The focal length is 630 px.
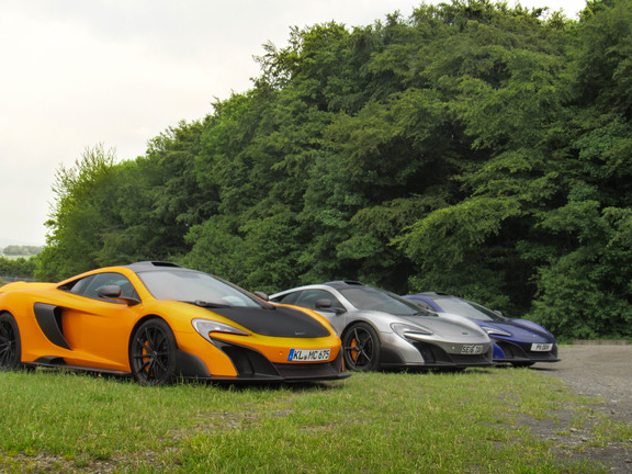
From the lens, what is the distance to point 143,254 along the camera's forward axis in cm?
5778

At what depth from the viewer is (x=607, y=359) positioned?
1433 centimetres

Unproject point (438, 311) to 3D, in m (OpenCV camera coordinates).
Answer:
(2.41, 1.46, 12.36)

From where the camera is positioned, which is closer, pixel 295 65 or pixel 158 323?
pixel 158 323

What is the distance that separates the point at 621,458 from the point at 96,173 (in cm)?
7003

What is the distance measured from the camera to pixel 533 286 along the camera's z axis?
2797cm

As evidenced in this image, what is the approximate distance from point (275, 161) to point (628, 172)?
2405cm

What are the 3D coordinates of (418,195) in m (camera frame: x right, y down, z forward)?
(5.02, -2.02, 30.77)

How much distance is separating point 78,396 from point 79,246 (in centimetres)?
6096

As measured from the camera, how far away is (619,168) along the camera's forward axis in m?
23.9

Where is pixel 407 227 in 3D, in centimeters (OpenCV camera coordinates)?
(402, -41, 2755)

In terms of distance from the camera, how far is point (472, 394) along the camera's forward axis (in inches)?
270

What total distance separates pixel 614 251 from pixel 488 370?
46.2 ft

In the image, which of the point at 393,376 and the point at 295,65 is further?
the point at 295,65

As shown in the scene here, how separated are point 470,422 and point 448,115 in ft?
88.0

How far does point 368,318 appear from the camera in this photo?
368 inches

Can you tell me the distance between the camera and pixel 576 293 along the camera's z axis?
22.9 meters

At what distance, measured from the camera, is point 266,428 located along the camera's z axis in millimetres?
4379

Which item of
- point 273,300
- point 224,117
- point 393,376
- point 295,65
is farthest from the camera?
point 224,117

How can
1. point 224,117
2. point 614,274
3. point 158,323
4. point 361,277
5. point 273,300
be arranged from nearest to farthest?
point 158,323 < point 273,300 < point 614,274 < point 361,277 < point 224,117

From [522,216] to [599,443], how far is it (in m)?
22.8

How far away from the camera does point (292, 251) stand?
126 feet
